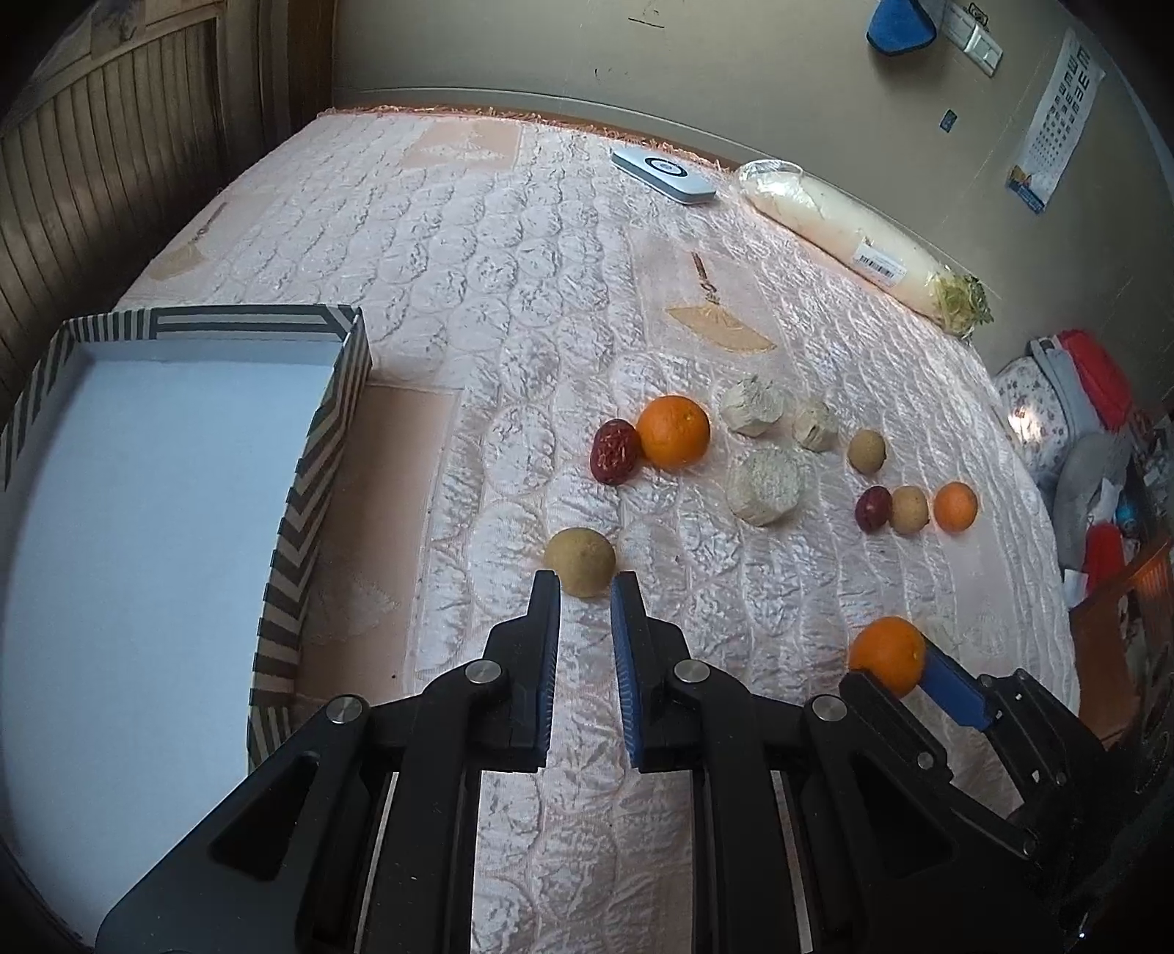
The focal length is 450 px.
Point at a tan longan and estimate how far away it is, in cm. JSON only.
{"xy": [579, 561], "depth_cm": 15.5}
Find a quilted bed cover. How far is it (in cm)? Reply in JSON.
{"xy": [478, 293], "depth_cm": 22.9}
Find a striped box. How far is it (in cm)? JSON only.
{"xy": [322, 434], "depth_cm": 13.6}
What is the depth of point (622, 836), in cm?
12.2
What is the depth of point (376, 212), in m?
0.250
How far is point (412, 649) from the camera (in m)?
0.139
